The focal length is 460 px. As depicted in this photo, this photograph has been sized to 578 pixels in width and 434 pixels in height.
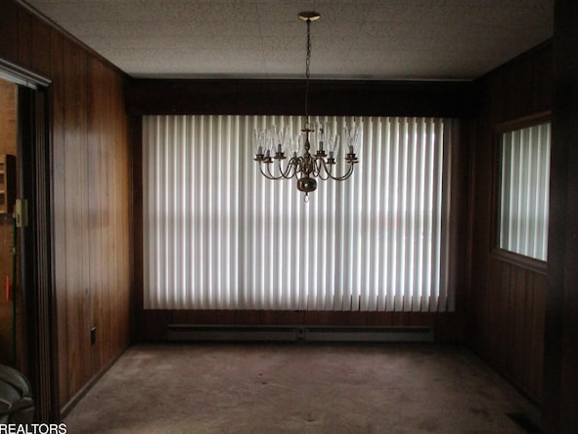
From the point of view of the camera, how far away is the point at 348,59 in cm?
366

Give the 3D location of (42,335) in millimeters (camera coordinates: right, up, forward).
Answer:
(-1506, -723, 2785)

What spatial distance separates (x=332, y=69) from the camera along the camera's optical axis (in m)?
3.98

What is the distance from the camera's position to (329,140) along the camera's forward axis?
2914 millimetres

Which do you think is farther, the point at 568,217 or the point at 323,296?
the point at 323,296

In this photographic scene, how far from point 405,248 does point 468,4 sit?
243 centimetres

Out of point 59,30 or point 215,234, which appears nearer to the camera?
point 59,30

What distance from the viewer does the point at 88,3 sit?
8.24 feet

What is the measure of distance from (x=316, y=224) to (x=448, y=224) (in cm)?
127

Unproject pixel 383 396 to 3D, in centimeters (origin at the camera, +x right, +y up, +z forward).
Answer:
(71, -134, 346)

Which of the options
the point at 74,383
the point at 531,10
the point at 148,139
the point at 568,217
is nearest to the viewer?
the point at 568,217

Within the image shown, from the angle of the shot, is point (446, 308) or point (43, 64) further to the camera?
point (446, 308)

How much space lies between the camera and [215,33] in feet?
9.90

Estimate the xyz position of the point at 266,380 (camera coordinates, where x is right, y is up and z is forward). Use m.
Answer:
(-0.18, -1.31, 3.70)

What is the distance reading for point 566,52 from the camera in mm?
1836

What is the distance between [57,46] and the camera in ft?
9.59

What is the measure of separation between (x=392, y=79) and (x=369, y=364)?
2.63 metres

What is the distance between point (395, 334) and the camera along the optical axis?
15.0 feet

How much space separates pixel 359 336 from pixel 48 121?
332cm

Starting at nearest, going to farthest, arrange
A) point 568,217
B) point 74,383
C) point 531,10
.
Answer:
point 568,217 < point 531,10 < point 74,383

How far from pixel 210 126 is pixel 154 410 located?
8.29 ft

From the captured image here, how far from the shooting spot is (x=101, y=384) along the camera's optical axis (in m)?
3.58

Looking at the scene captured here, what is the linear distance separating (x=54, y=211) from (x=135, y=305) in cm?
188
